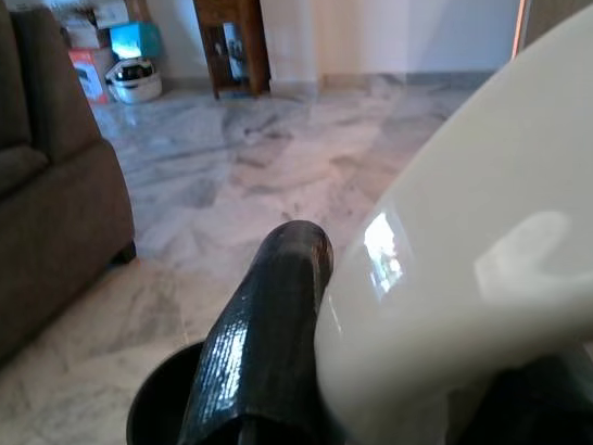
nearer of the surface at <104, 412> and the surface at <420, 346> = surface at <420, 346>
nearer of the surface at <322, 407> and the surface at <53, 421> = surface at <322, 407>
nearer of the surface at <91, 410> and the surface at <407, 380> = surface at <407, 380>
